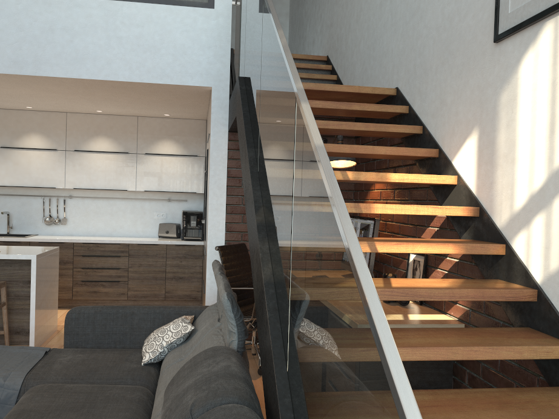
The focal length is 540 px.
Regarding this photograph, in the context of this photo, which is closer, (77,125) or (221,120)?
(221,120)

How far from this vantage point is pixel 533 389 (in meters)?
2.08

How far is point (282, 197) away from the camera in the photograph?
201 centimetres

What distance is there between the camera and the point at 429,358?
1.98 metres

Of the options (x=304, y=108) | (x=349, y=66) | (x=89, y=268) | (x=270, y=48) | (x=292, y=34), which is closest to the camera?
(x=304, y=108)

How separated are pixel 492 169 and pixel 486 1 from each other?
2.94 feet

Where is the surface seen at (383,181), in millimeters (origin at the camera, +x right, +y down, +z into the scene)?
(576, -157, 2992)

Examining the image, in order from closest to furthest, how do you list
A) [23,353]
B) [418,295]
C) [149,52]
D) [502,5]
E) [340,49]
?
[418,295] < [502,5] < [23,353] < [149,52] < [340,49]

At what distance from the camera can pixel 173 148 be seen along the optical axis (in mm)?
6855

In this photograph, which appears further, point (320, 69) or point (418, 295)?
point (320, 69)

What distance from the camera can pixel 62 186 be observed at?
6655 millimetres

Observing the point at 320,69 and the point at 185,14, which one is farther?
the point at 320,69

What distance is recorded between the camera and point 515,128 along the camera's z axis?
253 centimetres

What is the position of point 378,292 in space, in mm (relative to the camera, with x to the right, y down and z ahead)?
(408, 340, 2210)

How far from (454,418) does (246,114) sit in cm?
219

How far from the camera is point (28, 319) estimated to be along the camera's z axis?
487 centimetres

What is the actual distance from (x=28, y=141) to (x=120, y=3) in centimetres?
270

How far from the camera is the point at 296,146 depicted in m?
1.76

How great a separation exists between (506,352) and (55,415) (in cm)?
191

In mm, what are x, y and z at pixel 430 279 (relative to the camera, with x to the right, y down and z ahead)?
(714, 330, 2537)

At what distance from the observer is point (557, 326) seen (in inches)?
86.1

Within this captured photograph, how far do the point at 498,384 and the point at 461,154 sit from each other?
4.07 ft

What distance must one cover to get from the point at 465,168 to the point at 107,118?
16.4 ft
